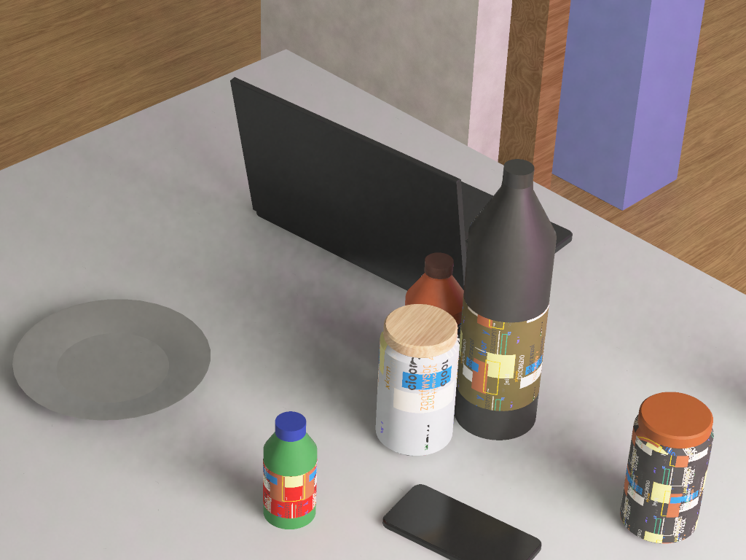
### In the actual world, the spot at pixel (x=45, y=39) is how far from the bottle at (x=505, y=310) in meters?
Best guess: 2.71m.

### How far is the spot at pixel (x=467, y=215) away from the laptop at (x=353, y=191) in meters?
The distance is about 0.22m.

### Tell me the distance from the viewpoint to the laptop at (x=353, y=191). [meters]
Approximately 2.06m.

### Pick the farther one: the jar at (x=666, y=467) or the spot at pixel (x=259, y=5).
I think the spot at pixel (x=259, y=5).

